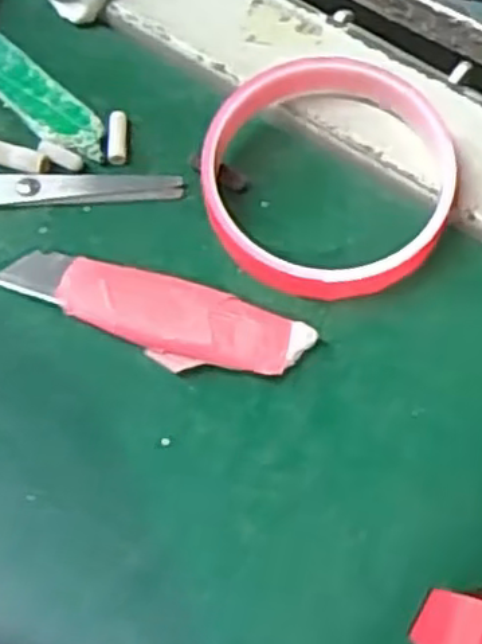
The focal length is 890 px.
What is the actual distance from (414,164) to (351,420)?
0.318ft

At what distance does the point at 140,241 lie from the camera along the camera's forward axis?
1.014 ft

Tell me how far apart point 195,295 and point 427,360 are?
0.077 m

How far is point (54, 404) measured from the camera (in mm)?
283

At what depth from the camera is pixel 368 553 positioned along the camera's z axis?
0.255 m

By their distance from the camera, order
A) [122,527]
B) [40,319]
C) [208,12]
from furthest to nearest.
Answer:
[208,12] → [40,319] → [122,527]

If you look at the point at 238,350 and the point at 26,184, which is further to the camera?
the point at 26,184

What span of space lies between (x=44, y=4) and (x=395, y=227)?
17.0 cm

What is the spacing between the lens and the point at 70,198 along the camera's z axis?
1.032 ft

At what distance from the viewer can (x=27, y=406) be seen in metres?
0.284

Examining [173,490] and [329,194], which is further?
[329,194]

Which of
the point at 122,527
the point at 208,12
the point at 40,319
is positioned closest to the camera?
the point at 122,527

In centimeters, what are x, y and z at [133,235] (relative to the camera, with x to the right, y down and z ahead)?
(-3.7, -3.0, 31.0)

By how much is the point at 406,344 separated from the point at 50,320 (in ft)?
0.375

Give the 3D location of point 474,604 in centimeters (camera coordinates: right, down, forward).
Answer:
(6.8, 8.2, 25.6)

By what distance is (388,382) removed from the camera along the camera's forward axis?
27.8 centimetres

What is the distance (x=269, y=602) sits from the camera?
0.818ft

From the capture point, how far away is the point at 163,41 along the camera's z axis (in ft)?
1.118

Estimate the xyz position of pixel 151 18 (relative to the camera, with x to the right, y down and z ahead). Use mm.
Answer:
(-34, -117, 344)

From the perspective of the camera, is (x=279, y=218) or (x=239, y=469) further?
(x=279, y=218)

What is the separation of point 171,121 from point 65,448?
12.6 cm

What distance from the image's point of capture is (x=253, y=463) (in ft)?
0.882

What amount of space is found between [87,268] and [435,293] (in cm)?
11.5
